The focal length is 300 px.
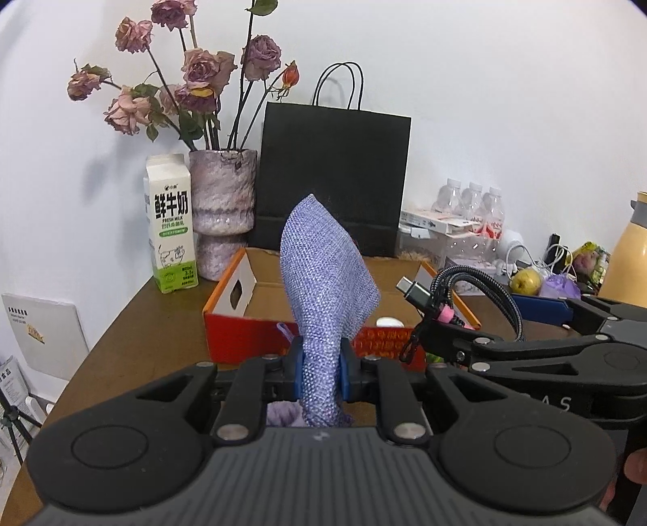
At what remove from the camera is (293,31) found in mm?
474

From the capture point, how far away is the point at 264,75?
37.2 centimetres

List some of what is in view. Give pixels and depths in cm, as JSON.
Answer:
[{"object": "red cardboard box", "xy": [242, 338], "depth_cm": 31.7}, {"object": "lilac woven pouch", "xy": [324, 291], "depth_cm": 14.9}, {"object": "milk carton", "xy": [171, 226], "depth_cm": 44.9}, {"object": "brown table", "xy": [133, 323], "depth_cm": 38.3}]

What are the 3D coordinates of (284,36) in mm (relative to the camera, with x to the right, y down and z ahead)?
(-77, -475, 477)

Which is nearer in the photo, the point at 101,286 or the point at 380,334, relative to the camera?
the point at 380,334

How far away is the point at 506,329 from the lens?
1.500 ft

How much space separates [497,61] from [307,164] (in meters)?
0.562

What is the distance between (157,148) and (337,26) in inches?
18.12

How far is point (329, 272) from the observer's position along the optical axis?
6.34 inches

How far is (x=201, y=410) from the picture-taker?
0.246 ft

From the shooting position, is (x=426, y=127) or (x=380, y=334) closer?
(x=380, y=334)

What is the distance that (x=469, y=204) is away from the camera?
0.634 m

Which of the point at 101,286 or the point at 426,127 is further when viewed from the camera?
the point at 101,286

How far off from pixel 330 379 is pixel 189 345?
1.005ft

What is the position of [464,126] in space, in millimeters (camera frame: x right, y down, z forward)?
(323, -327, 576)

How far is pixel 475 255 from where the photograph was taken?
25.25 inches

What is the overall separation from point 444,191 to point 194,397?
2.191ft

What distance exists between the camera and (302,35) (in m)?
0.480
